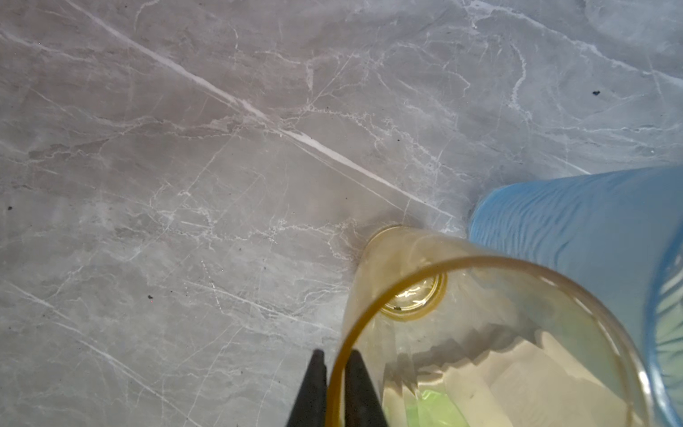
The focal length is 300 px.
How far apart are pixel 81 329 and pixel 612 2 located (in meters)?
0.442

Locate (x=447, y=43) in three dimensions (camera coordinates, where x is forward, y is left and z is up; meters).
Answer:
(0.205, -0.074, 0.111)

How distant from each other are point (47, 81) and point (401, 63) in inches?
10.37

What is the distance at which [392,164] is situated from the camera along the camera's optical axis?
0.703ft

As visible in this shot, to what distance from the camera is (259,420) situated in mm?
236

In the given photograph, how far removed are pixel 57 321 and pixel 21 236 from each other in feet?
0.221

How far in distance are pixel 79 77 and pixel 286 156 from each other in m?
0.166

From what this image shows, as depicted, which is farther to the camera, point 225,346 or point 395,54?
point 225,346

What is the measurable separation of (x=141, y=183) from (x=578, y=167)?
313mm

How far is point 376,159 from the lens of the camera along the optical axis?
0.215 m

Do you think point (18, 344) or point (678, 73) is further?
point (18, 344)

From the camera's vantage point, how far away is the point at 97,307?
0.764ft

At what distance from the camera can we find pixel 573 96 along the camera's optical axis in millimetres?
205

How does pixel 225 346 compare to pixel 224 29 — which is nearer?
pixel 224 29

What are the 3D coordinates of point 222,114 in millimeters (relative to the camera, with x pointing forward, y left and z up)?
(216, 87, 68)

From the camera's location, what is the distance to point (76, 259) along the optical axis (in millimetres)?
230

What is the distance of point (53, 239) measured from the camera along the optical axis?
0.229 m

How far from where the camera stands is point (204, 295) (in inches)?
9.00

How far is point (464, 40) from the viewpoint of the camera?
0.205 meters

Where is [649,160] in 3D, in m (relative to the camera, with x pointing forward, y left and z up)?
(0.208, -0.209, 0.034)

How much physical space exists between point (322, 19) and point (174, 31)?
10.8cm
